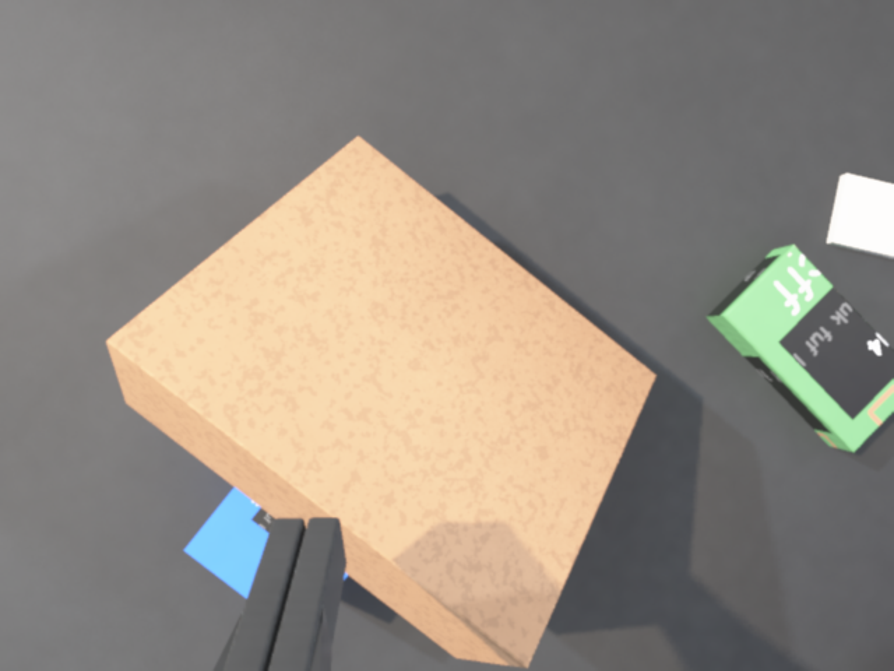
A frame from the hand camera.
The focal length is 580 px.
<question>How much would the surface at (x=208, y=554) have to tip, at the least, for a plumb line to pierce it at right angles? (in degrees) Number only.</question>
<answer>0</answer>
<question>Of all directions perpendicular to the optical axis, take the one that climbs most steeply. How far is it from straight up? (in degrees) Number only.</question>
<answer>87</answer>
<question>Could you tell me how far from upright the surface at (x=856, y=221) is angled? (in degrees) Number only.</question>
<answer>90</answer>
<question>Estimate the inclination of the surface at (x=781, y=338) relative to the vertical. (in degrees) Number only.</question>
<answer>90</answer>
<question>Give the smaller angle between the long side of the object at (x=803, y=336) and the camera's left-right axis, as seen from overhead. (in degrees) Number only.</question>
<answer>46</answer>
